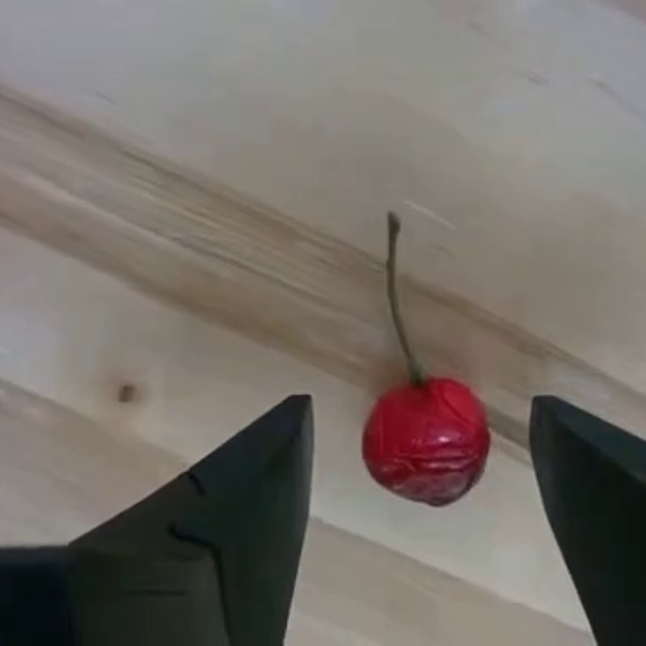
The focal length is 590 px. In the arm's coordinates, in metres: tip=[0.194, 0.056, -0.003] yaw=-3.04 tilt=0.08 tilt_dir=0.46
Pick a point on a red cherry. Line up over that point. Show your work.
Red cherry: at (426, 447)
Spot straight below the gripper: (440, 422)
Error right in the picture: about -0.002 m
Error up in the picture: about 0.000 m
Picture right, in the arm's axes = (cos(yaw), sin(yaw)) = (cos(-3.04), sin(-3.04)) = (-0.995, -0.101)
Picture up, in the arm's axes = (-sin(yaw), cos(yaw)) = (0.101, -0.995)
Move = error right * picture right + error up * picture up = -0.002 * (-0.995, -0.101) + 0.000 * (0.101, -0.995) = (0.002, 0.000) m
Target = tip + move = (0.194, 0.056) + (0.002, 0.000) = (0.196, 0.056) m
Length of the move = sqrt(0.002^2 + 0.000^2) = 0.002 m
Lined up already (within 0.02 m)? 0.002 < 0.02, so yes
